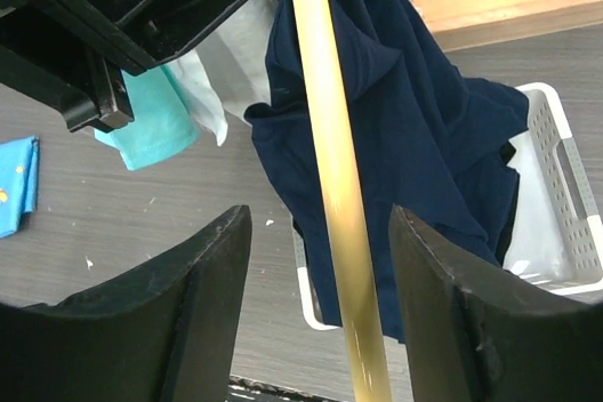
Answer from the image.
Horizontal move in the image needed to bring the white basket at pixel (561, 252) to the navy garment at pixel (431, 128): left.
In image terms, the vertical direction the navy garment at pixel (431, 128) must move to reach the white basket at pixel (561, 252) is down.
